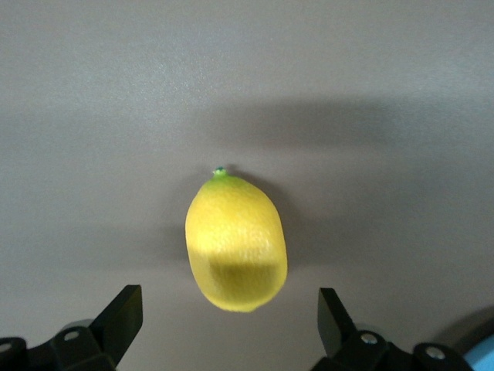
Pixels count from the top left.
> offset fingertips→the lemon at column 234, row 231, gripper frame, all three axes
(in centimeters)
right: 0.2 centimeters; up: 3.8 centimeters; forward: 0.5 centimeters
